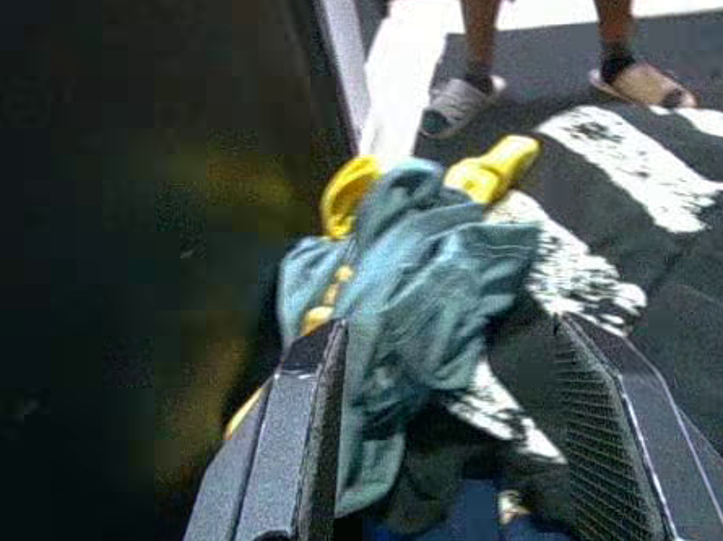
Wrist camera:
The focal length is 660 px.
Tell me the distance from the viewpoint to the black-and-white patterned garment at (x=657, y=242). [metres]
0.29 metres.

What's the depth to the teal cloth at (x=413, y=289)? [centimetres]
27 centimetres.

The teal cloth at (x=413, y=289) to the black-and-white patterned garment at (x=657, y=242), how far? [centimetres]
11 centimetres.

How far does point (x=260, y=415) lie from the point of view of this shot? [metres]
0.08 metres.

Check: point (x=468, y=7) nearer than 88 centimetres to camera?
Nope.

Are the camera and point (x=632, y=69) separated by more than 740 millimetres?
Yep.

